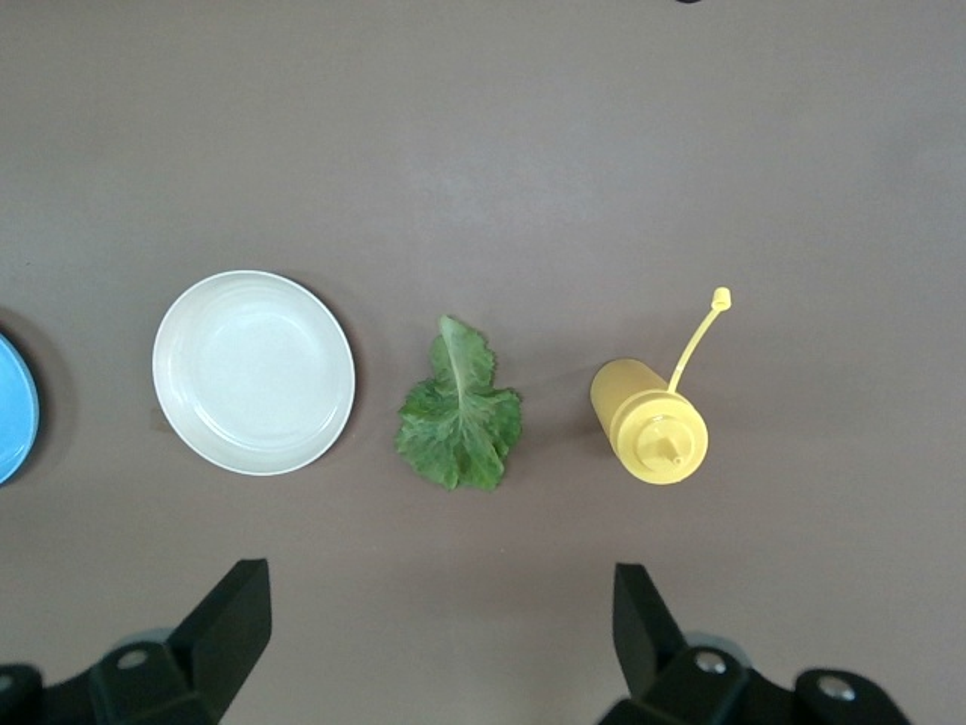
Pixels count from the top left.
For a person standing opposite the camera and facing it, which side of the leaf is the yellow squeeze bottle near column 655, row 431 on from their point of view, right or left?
left
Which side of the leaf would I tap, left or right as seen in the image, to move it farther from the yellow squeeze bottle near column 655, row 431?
right
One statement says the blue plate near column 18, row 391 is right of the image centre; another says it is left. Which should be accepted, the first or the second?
the second
